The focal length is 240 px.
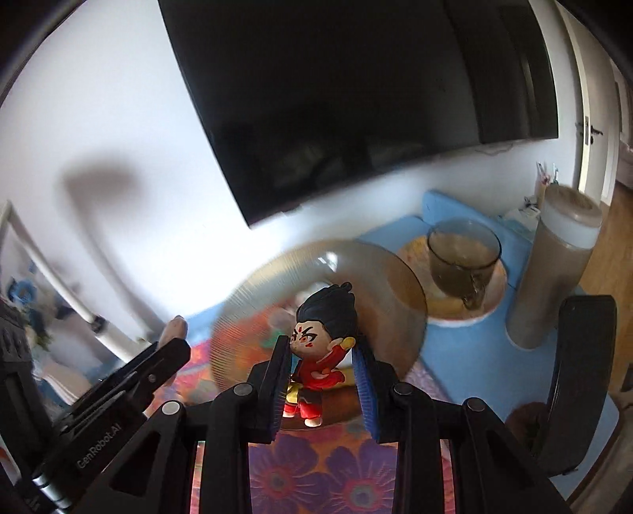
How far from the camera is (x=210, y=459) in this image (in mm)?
44

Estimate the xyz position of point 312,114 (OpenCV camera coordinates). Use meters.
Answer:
(-0.008, -0.197, 0.241)

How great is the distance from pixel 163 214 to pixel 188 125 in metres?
0.15

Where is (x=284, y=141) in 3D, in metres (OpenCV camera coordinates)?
(-0.041, -0.164, 0.253)

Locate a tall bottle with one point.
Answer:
[554, 261]

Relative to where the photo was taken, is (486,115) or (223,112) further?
(486,115)

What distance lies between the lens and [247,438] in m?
0.06

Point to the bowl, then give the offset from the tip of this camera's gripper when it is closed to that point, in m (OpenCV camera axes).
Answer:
[253, 301], offset (-0.101, -0.005, 0.232)

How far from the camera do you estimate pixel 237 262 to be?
436mm

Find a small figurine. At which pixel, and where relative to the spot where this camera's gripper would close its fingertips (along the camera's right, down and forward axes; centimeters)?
(321, 348), offset (0.0, -0.3, -1.2)

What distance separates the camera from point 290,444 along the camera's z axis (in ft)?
0.76

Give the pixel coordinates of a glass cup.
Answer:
(463, 253)

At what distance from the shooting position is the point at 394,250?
43.2 cm

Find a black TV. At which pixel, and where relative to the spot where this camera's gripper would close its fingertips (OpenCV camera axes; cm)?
[356,99], offset (4.6, -26.4, 11.3)

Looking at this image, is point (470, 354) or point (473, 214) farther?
point (473, 214)

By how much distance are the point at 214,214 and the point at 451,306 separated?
391 mm

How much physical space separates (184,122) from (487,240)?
0.46 metres

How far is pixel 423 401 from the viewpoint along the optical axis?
6.7 cm

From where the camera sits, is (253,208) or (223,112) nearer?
(223,112)

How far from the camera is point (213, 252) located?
407 mm

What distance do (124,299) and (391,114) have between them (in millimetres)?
578

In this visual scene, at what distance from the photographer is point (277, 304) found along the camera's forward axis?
0.38m
